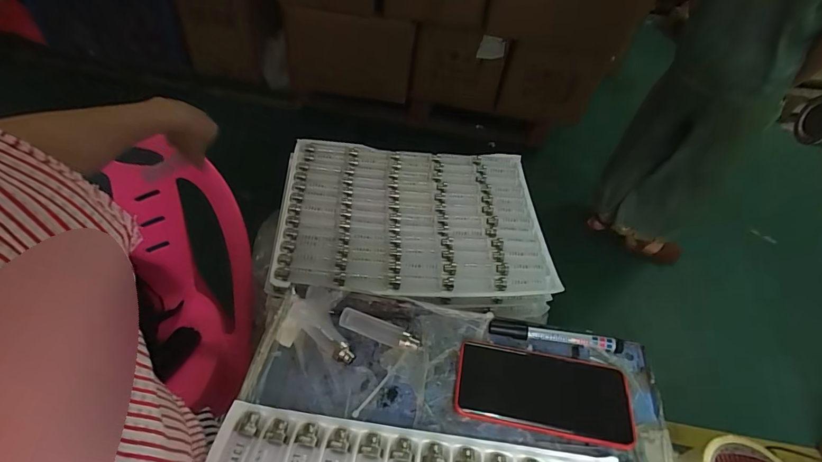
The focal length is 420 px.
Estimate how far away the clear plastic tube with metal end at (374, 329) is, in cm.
43.0
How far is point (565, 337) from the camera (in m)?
0.427
